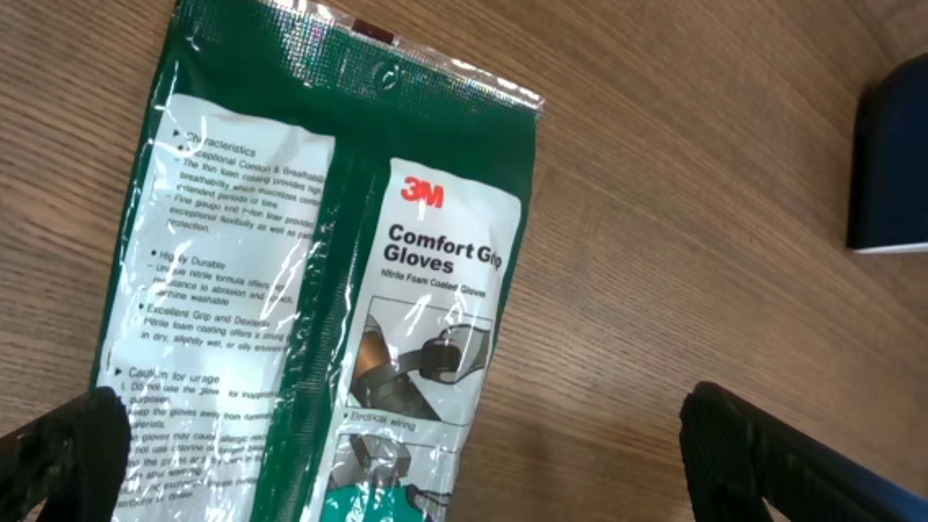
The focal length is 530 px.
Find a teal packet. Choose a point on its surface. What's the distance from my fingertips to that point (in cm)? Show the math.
Where the fingertips would meet: pixel (400, 417), depth: about 9.5 cm
Teal packet: pixel (329, 187), depth: about 17.2 cm
Forward = object depth - fingertip depth = 17.2 - 9.5 = 7.7 cm
Right of the fingertips: about -2.4 cm
Down from the fingertips: about -4.7 cm
Total distance = sqrt(forward^2 + right^2 + down^2) = sqrt(7.7^2 + (-2.4)^2 + (-4.7)^2) = 9.3 cm
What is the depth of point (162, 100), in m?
0.159
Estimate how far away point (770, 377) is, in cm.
30.0
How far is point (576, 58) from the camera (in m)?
0.234
